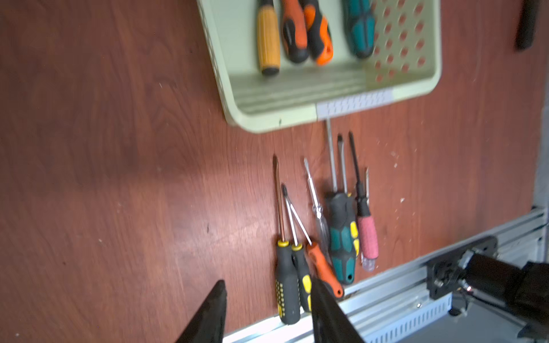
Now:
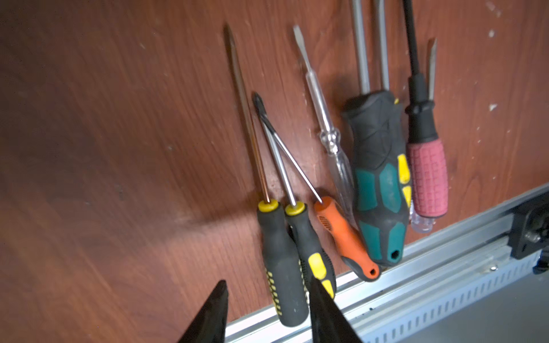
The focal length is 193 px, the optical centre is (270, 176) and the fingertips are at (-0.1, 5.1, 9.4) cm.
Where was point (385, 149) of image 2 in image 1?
[344, 219]
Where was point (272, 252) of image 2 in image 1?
[283, 271]
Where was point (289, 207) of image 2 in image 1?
[293, 245]
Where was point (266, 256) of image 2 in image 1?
[279, 273]
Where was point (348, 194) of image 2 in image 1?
[326, 242]
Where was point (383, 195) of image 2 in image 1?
[343, 242]
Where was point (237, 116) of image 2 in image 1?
[273, 194]
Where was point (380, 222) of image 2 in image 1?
[342, 256]
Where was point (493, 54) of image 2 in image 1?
[398, 174]
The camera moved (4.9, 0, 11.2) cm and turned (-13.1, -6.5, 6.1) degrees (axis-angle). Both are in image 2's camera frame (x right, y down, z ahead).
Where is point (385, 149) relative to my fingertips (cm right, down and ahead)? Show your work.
Same point in image 1: (344, 219)
Lens distortion: small, but non-square pixels can throw off triangulation
Estimated depth ≈ 11.5 cm
Right of the camera = (x - centre x) * depth / focal length = (385 - 270) * 11.5 / 193 = 6.9 cm
Down from the camera = (y - centre y) * depth / focal length = (149 - 176) * 11.5 / 193 = -1.6 cm
From the fingertips = (right, down, depth) - fingertips = (6.9, -1.6, 11.5) - (-0.1, 5.1, 9.4) = (7.0, -6.7, 2.1) cm
If I closed now, would that point be between the fingertips? no
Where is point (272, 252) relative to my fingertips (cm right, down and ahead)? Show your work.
Same point in image 1: (283, 271)
Lens distortion: small
Without the rotation = (283, 271) rotated by (13.1, 6.5, -6.1) degrees = (311, 219)
Disparity in x = 311 - 272 = 39 px
Pixels from centre = 311 - 270 = 41 px
Depth = (focal length * move right - pixels from centre * move ahead) / disparity = (193 * 4.9 - 41 * 11.2) / 39 = (945.7 - 459.2) / 39 = 486.5 / 39 = 12.5 cm
Right of the camera ≈ 0.1 cm
Down from the camera ≈ 4.6 cm
From the fingertips = (right, down, depth) - fingertips = (0.1, 4.6, 12.5) - (-0.1, 5.1, 9.4) = (0.2, -0.5, 3.1) cm
If I closed now, would that point be between the fingertips? no
